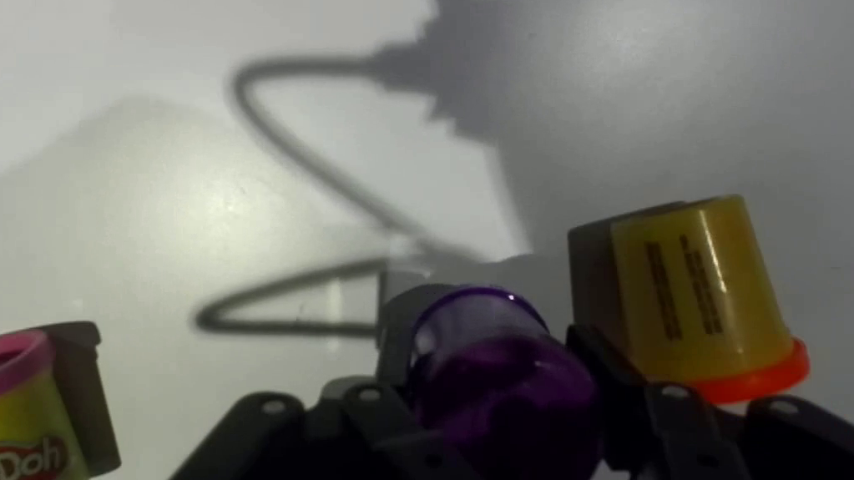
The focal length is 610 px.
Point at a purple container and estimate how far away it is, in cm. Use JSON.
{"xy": [504, 387], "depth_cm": 14.2}
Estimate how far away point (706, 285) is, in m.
0.172
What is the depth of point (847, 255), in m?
0.211
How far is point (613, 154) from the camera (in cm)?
20.5
